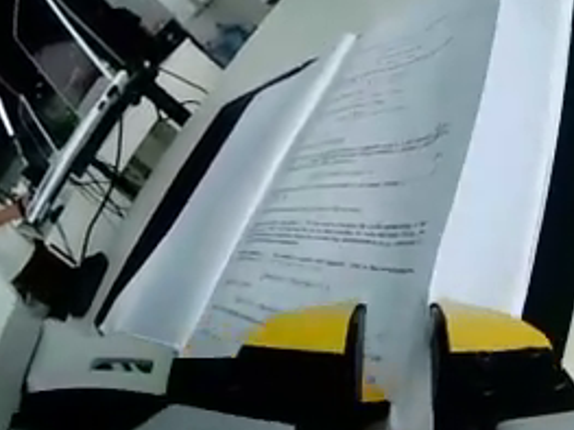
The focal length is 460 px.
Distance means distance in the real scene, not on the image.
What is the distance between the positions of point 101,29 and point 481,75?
604 millimetres

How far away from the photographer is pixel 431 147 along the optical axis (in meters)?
0.19

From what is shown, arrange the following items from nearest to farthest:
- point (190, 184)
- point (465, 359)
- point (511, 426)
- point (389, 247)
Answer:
1. point (511, 426)
2. point (465, 359)
3. point (389, 247)
4. point (190, 184)

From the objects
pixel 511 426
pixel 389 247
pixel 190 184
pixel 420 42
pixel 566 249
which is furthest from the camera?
pixel 190 184

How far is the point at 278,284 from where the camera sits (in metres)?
0.22

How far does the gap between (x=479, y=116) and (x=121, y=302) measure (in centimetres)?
35.7

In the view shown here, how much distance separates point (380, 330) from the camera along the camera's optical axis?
0.15m

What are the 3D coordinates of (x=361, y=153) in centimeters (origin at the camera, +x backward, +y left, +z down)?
(-23.0, -3.8, -3.1)

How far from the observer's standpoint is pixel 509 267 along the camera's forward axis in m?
0.13

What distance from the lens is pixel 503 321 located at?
0.10 meters

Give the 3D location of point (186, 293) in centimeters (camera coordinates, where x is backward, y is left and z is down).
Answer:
(-30.5, 6.8, 5.4)

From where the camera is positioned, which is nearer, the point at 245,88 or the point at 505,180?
the point at 505,180

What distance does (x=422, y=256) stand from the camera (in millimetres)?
159

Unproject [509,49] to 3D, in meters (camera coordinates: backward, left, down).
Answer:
(-0.185, -0.103, -0.075)

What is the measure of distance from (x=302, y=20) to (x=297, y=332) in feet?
1.78

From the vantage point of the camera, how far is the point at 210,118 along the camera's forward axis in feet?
1.99

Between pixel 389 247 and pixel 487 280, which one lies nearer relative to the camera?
pixel 487 280

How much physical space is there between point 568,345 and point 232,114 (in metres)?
0.47

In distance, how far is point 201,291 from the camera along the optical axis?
28.9 cm

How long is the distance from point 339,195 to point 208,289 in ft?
0.36

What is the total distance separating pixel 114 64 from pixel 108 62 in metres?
0.01

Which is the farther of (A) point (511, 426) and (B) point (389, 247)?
(B) point (389, 247)

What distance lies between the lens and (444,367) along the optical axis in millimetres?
89
